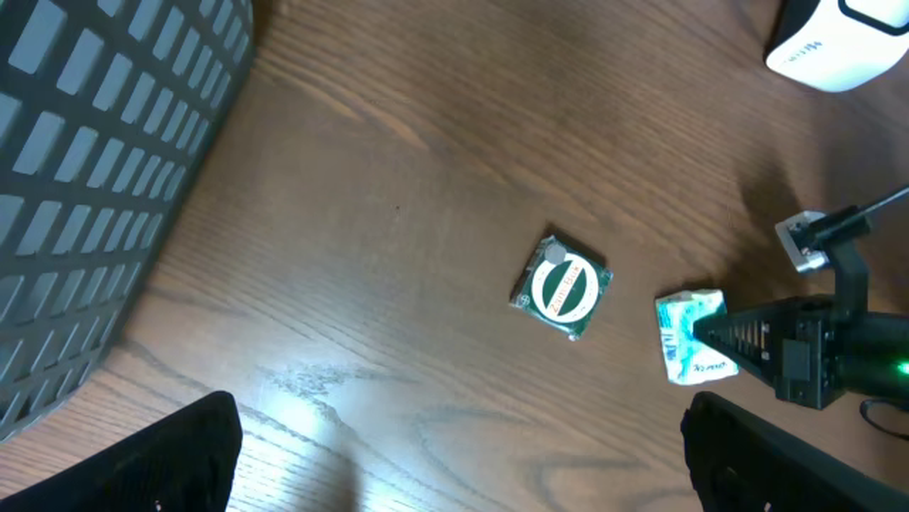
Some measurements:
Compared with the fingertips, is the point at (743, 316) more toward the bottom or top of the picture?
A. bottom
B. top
B
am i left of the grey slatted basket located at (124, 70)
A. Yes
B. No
B
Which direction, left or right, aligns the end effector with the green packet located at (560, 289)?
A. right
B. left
A
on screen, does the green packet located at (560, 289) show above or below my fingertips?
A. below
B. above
B
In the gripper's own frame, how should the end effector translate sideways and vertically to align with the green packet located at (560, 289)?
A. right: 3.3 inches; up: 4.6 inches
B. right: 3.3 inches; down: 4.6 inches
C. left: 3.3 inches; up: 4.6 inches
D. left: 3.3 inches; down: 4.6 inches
B
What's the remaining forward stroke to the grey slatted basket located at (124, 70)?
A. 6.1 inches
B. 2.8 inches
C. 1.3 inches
A
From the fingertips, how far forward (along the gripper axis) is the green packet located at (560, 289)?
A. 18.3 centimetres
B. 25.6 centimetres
B
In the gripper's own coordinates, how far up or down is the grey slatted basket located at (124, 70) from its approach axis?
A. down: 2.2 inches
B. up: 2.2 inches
B
